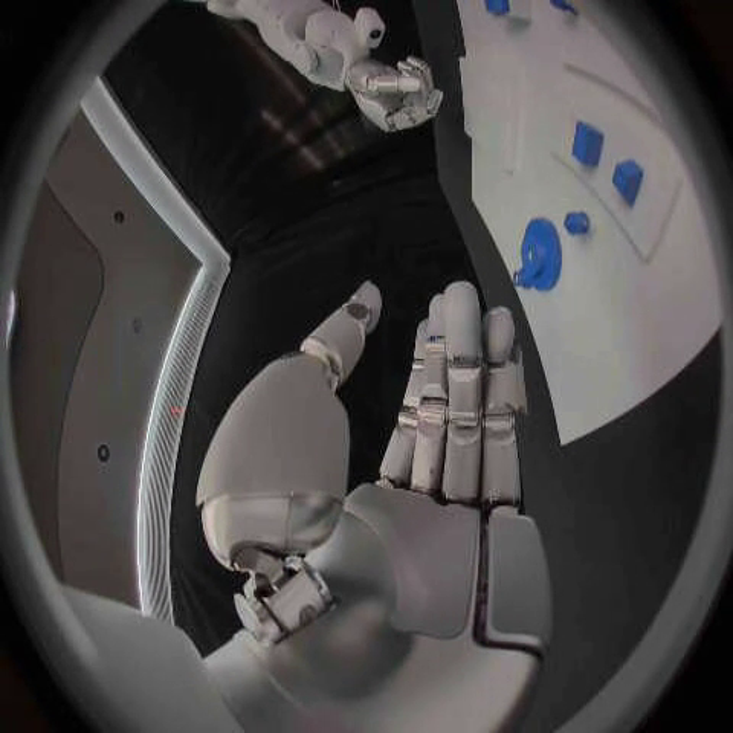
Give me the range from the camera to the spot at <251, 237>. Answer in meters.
1.266

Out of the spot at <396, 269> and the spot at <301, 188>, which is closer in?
spot at <396, 269>

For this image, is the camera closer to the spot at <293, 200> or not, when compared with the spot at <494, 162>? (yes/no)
no

